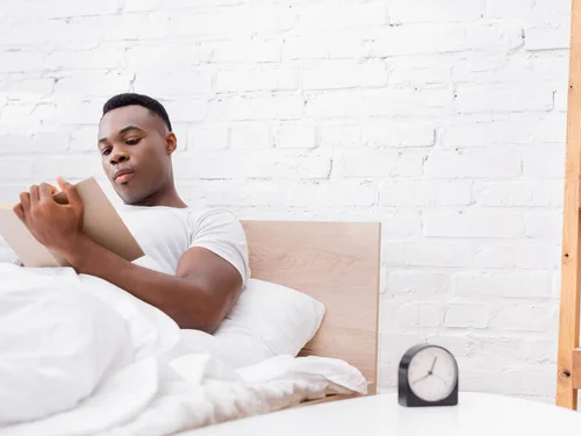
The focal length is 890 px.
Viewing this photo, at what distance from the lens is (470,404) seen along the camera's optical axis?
126 cm

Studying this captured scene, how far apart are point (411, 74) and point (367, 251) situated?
18.7 inches

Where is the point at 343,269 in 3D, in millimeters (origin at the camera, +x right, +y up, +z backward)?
(119, -115, -2018)

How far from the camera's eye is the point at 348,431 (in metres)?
1.05

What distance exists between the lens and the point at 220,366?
1.34m

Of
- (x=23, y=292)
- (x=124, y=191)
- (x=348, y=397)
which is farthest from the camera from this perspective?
(x=124, y=191)

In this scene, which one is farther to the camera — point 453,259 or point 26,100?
point 26,100

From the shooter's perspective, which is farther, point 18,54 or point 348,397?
point 18,54

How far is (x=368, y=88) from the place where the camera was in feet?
7.24

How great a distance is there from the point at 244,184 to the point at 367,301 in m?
0.51

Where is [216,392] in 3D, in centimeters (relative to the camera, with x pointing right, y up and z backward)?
(-10, -24, -121)

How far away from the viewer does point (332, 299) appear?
6.61 feet

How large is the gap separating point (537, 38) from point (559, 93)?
5.5 inches

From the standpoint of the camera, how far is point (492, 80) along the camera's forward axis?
2.11 meters

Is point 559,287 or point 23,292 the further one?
point 559,287

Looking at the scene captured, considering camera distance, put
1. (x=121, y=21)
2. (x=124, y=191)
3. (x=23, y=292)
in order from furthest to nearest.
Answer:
(x=121, y=21) → (x=124, y=191) → (x=23, y=292)

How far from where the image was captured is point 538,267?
206 cm

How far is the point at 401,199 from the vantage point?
217 cm

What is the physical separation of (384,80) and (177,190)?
614mm

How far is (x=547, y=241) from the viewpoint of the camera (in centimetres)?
206

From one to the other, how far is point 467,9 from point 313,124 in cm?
47

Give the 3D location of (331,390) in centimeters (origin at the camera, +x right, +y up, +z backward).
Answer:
(7, -31, -162)

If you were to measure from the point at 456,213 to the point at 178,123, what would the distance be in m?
0.77
